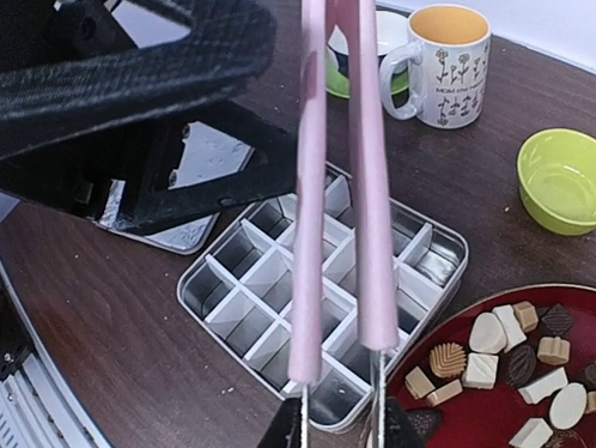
what's the real distance the green bowl at x=571, y=179 to the flowered mug at x=443, y=62
[m] Digits only.
Answer:
0.179
Pick the farther one: the green bowl at x=571, y=179 or point x=569, y=84.
Answer:
point x=569, y=84
how far is point x=448, y=13 from point x=137, y=295 in real life
[m] Digits only.
Answer:
0.452
How far is point x=137, y=295 from me, looking through this camera in m? Digits only.
Answer:
0.407
Give the 3D distance separating point x=180, y=42 and point x=569, y=84. [m] Digits only.
Answer:
0.548
